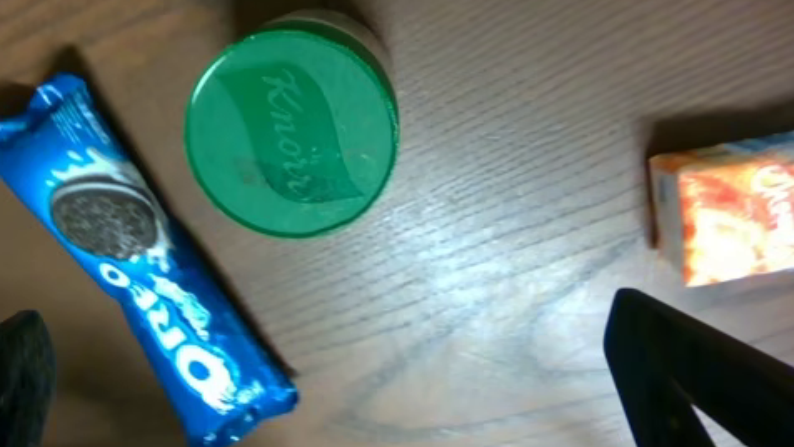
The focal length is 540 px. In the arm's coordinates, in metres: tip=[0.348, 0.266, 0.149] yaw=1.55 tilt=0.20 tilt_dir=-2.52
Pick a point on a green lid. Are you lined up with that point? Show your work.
Green lid: at (292, 112)
Spot straight below the gripper: (348, 203)
Error right in the picture ≈ -0.018 m
Error up in the picture ≈ 0.028 m
Picture right, in the arm's axes = (cos(yaw), sin(yaw)) = (cos(1.55), sin(1.55)) = (0.021, 1.000)
Picture up, in the arm's axes = (-sin(yaw), cos(yaw)) = (-1.000, 0.021)
Move = error right * picture right + error up * picture up = -0.018 * (0.021, 1.000) + 0.028 * (-1.000, 0.021) = (-0.028, -0.017) m
New position = tip + move = (0.348, 0.266) + (-0.028, -0.017) = (0.320, 0.249) m
Length of the move = sqrt((-0.028)^2 + (-0.017)^2) = 0.033 m
Lined up (within 0.02 m)? 0.033 >= 0.02, so no
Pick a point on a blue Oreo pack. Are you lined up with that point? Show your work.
Blue Oreo pack: at (50, 149)
Spot straight below the gripper: (348, 203)
Error right in the picture ≈ -0.134 m
Error up in the picture ≈ -0.003 m
Picture right, in the arm's axes = (cos(yaw), sin(yaw)) = (cos(1.55), sin(1.55)) = (0.021, 1.000)
Picture up, in the arm's axes = (-sin(yaw), cos(yaw)) = (-1.000, 0.021)
Move = error right * picture right + error up * picture up = -0.134 * (0.021, 1.000) + (-0.003) * (-1.000, 0.021) = (0.000, -0.134) m
New position = tip + move = (0.348, 0.266) + (0.000, -0.134) = (0.348, 0.132) m
Length of the move = sqrt(0.000^2 + (-0.134)^2) = 0.134 m
Lined up (within 0.02 m)? 0.134 >= 0.02, so no
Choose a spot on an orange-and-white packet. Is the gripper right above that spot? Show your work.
Orange-and-white packet: at (754, 197)
Spot straight below the gripper: (348, 203)
Error right in the picture ≈ 0.155 m
Error up in the picture ≈ -0.013 m
Picture right, in the arm's axes = (cos(yaw), sin(yaw)) = (cos(1.55), sin(1.55)) = (0.021, 1.000)
Picture up, in the arm's axes = (-sin(yaw), cos(yaw)) = (-1.000, 0.021)
Move = error right * picture right + error up * picture up = 0.155 * (0.021, 1.000) + (-0.013) * (-1.000, 0.021) = (0.016, 0.155) m
New position = tip + move = (0.348, 0.266) + (0.016, 0.155) = (0.364, 0.421) m
Length of the move = sqrt(0.016^2 + 0.155^2) = 0.156 m
Lined up (within 0.02 m)? 0.156 >= 0.02, so no
